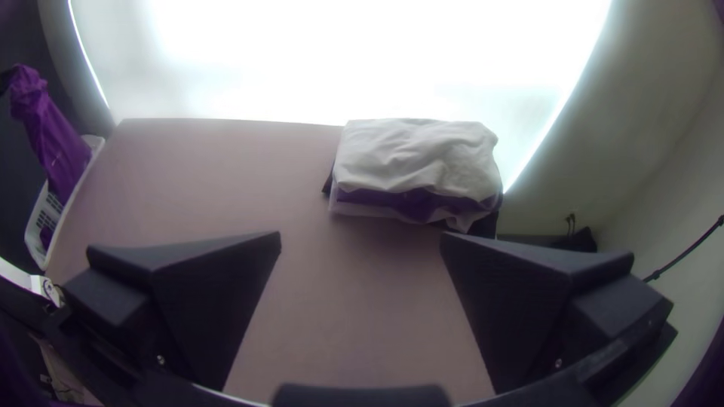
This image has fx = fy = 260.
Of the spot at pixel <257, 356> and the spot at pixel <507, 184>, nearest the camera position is the spot at pixel <257, 356>.
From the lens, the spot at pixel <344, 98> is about 28.0 inches away.
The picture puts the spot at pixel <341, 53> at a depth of 23.7 inches.
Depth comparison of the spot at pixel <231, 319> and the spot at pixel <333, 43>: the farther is the spot at pixel <333, 43>.
